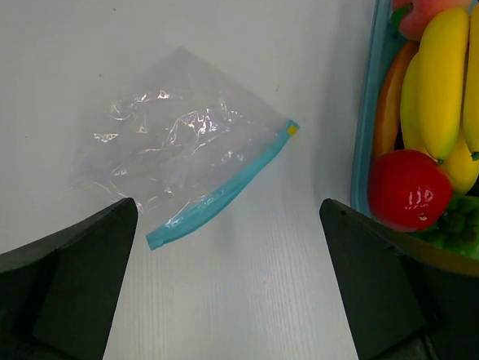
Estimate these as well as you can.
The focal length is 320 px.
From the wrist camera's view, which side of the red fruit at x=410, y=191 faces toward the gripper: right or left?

Left.

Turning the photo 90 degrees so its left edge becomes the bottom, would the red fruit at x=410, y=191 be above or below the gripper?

Above.

